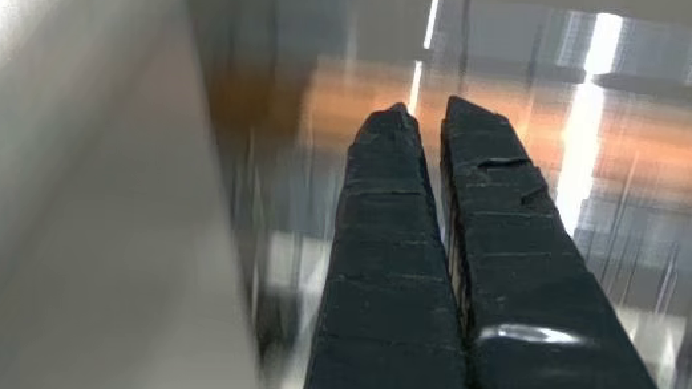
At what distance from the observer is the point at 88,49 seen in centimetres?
19.9

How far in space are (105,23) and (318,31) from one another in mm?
474

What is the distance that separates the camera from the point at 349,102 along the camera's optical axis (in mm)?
569

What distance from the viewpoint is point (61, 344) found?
10.05 inches

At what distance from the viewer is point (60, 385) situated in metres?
0.256

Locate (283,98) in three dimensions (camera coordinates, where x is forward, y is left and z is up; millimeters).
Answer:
(576, 43, 64)

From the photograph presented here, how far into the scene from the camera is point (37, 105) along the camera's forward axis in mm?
183

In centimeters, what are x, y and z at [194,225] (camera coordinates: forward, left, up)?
(35.7, 6.3, -1.3)

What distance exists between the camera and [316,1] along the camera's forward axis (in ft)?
2.179

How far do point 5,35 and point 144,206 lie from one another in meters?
0.140

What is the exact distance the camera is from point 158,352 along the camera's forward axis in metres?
0.332

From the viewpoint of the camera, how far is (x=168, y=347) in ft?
1.119

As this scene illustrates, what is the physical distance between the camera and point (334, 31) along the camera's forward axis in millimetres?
680

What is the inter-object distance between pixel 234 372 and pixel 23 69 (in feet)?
0.947

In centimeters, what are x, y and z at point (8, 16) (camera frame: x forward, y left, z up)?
(17.3, 6.9, 3.6)
